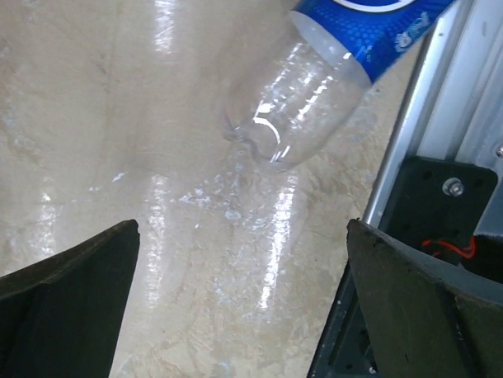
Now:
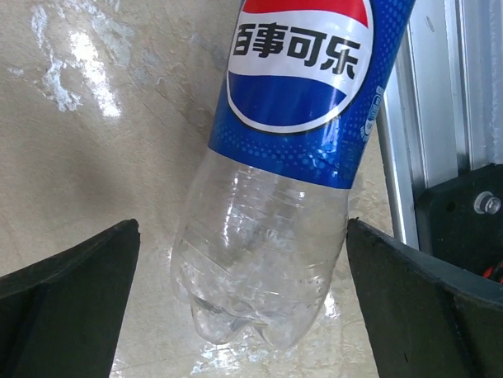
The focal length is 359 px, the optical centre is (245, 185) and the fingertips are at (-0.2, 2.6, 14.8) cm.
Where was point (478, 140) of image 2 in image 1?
[472, 140]
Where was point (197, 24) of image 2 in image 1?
out of view
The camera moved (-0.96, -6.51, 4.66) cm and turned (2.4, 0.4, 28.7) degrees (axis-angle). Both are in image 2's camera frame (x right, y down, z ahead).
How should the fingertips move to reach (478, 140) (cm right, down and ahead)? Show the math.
Same point in image 1: (472, 140)
Lens distortion: small
Corrected for the turn = (472, 140) rotated by (-2.4, -0.4, -28.7) degrees = (421, 54)
Disparity in y = 54 - 140 = -86 px
Pixels from centre = 54 - 185 = -131 px
Depth = (focal length × move down - pixels from centre × move ahead) / disparity = (359 × (-6.51) - (-131) × 4.66) / (-86) = (-2337.09 - (-610.46)) / (-86) = -1726.63 / (-86) = 20.1 cm
Right of the camera ≈ 13.2 cm
Down from the camera ≈ -2.6 cm
From the fingertips = (right, down, depth) - fingertips = (13.2, -2.6, 20.1) - (-0.2, 2.6, 14.8) = (13.4, -5.2, 5.3) cm
If I closed now, would that point be between the fingertips? no
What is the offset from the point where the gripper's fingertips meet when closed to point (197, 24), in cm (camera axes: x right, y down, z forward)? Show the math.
Same point in image 1: out of view, so can't triangulate
Estimated depth ≈ 14.9 cm
Right of the camera = (x - centre x) × depth / focal length = (197 - 245) × 14.9 / 359 = -2.0 cm
Down from the camera = (y - centre y) × depth / focal length = (24 - 185) × 14.9 / 359 = -6.7 cm
From the fingertips = (right, down, depth) - fingertips = (-2.0, -6.7, 14.9) - (-0.2, 2.6, 14.8) = (-1.8, -9.3, 0.1) cm
If I closed now, would that point be between the fingertips? no
